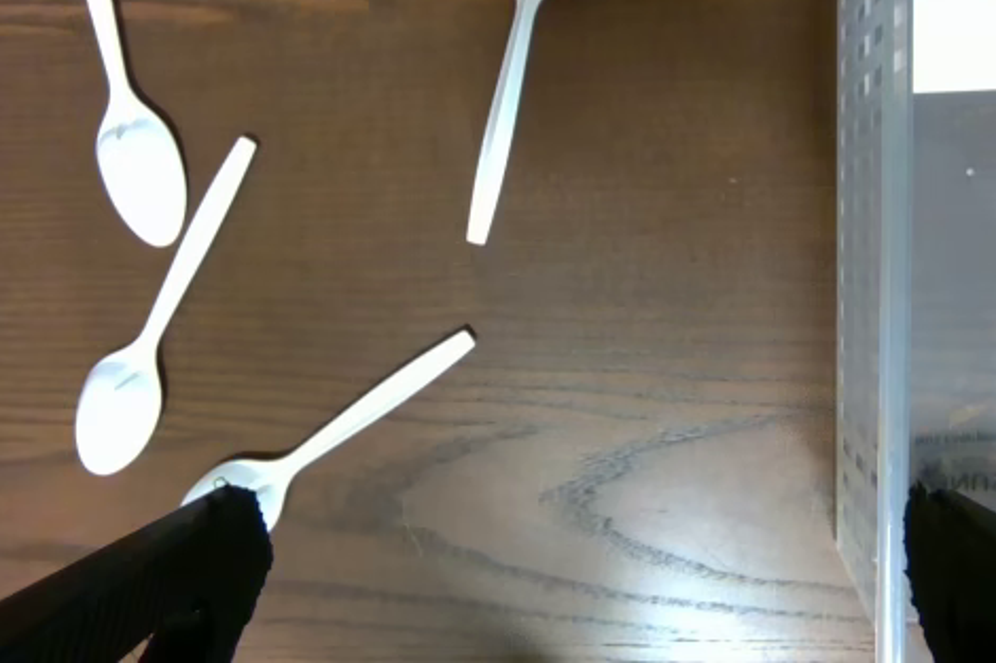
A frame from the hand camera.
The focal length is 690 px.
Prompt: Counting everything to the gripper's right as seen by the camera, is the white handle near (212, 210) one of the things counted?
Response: no

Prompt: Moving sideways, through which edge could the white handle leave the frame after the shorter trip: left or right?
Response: left

